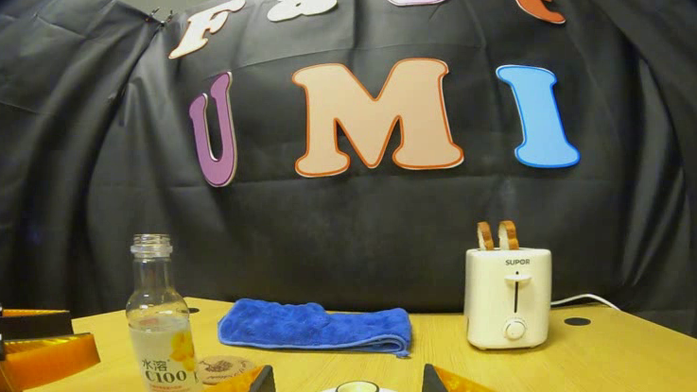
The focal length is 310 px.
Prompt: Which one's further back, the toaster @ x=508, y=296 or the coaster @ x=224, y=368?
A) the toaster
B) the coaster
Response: A) the toaster

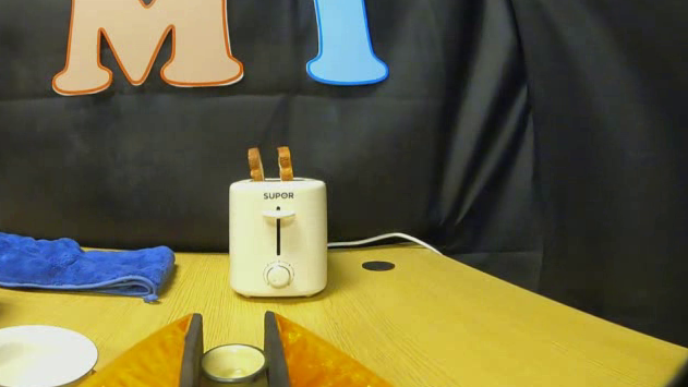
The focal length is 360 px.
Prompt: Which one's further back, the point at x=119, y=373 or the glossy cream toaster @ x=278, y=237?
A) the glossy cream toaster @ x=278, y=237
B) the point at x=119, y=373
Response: A) the glossy cream toaster @ x=278, y=237

